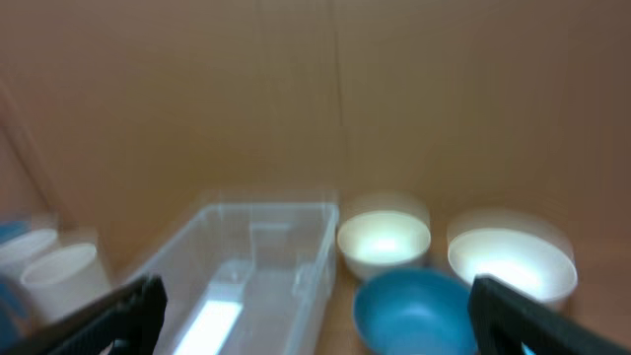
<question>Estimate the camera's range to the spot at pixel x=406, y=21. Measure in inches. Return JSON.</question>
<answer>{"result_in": 20.7}</answer>
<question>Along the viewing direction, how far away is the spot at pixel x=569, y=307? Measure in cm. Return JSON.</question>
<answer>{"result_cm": 45.5}</answer>
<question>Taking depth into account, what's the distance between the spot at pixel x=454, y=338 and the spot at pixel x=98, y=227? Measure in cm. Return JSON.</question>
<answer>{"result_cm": 95.6}</answer>
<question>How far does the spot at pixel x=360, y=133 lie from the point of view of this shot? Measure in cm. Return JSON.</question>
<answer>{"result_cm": 62.8}</answer>
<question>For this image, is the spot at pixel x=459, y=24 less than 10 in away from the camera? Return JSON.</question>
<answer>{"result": false}</answer>
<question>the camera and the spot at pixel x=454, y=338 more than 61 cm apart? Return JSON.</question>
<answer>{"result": false}</answer>
